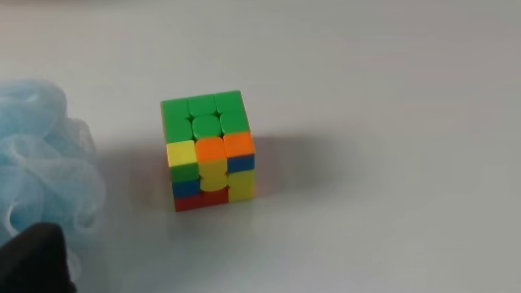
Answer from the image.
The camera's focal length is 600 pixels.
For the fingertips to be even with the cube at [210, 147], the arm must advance 235 mm.
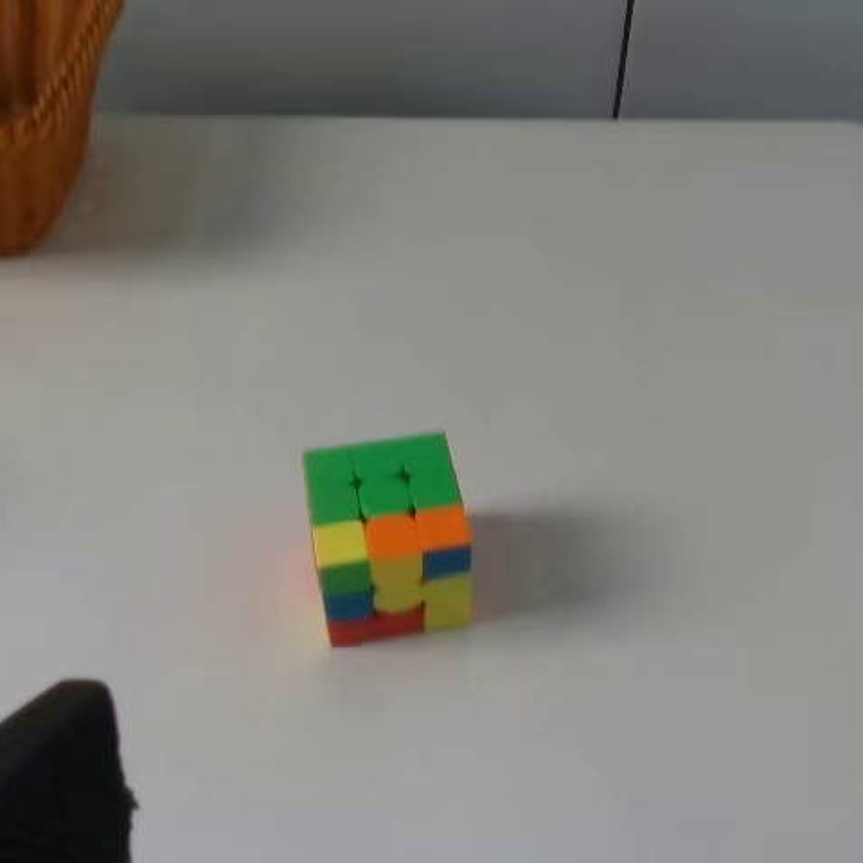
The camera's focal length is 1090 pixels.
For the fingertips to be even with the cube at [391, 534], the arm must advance 242 mm.
